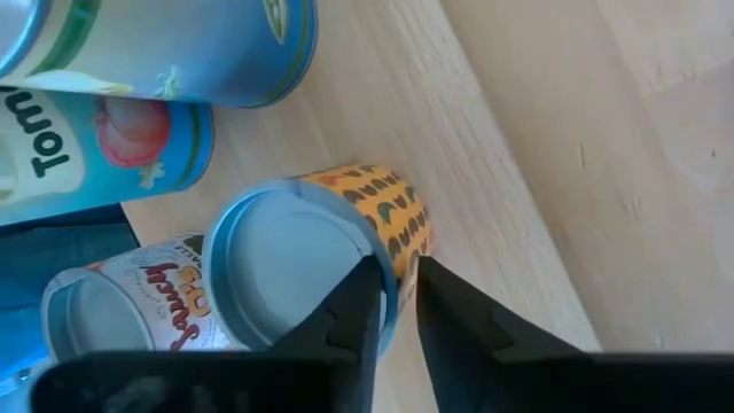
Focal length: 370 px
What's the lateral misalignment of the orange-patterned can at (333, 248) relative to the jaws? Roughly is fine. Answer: 2 centimetres left.
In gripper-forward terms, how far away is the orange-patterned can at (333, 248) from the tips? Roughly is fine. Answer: 1 centimetre.
